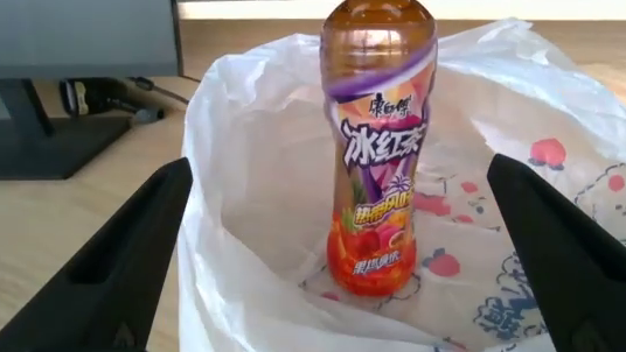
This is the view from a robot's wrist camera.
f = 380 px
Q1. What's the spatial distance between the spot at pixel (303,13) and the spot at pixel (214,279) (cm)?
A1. roughly 28.6cm

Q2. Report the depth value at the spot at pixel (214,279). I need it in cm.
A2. roughly 19.6cm

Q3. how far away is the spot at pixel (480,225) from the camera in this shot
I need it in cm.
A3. roughly 34.3cm

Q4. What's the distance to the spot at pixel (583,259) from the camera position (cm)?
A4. roughly 8.0cm

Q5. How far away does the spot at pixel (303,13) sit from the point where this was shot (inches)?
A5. roughly 15.1in

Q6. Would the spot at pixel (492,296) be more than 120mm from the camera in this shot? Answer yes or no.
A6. yes

